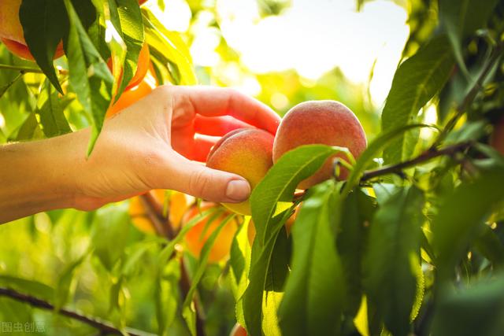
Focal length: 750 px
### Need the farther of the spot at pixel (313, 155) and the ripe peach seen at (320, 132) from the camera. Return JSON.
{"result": "ripe peach seen at (320, 132)"}

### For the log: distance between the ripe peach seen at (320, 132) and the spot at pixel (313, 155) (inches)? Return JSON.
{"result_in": 3.5}

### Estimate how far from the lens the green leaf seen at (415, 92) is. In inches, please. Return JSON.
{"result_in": 22.8}

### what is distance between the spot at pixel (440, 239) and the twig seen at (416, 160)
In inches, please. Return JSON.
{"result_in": 3.7}

